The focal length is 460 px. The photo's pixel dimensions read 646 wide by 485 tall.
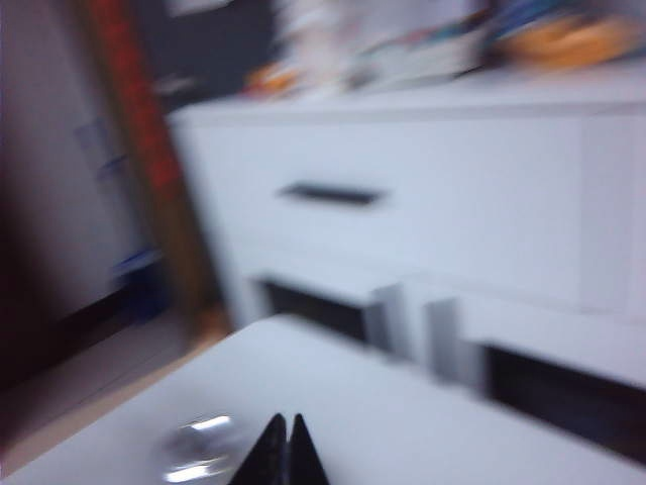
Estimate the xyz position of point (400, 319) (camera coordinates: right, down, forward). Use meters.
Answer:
(0.094, 0.104, 0.605)

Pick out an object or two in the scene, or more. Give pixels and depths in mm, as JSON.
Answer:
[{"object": "can", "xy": [197, 450], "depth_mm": 497}]

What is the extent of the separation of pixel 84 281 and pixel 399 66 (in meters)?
2.31

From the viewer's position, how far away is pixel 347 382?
1.837 feet

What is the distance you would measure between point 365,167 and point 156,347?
194.3 cm

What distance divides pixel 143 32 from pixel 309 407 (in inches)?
57.84

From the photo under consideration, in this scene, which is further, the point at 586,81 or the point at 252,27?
the point at 252,27

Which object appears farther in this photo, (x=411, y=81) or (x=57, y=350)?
(x=57, y=350)

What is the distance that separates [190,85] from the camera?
1525 millimetres

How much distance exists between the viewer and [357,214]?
1.907ft

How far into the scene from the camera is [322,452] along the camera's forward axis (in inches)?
18.50

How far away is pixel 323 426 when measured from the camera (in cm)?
50.0

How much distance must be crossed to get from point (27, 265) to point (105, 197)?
50.1cm

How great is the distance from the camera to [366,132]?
517 mm

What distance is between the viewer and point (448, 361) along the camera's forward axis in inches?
22.86

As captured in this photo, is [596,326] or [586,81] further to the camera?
[596,326]

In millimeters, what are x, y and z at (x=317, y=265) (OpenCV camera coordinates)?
(-17, 36, 680)

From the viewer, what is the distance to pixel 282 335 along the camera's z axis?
0.67 meters
